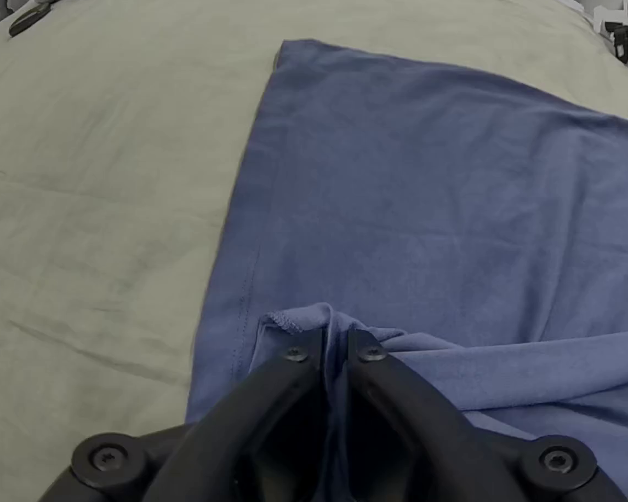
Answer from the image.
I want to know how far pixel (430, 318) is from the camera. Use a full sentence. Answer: From where the picture was taken, pixel (430, 318) is about 0.132 metres away.
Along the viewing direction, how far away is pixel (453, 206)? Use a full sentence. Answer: The scene depth at pixel (453, 206) is 0.158 metres.
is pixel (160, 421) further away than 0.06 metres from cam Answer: Yes.
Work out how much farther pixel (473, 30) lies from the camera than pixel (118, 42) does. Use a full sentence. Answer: The camera's distance to pixel (473, 30) is greater than its distance to pixel (118, 42) by 0.037 metres.
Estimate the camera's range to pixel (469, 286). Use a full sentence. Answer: The range from the camera to pixel (469, 286) is 0.139 metres.
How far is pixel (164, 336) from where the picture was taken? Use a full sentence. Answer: From the viewpoint of this photo, pixel (164, 336) is 0.125 metres away.
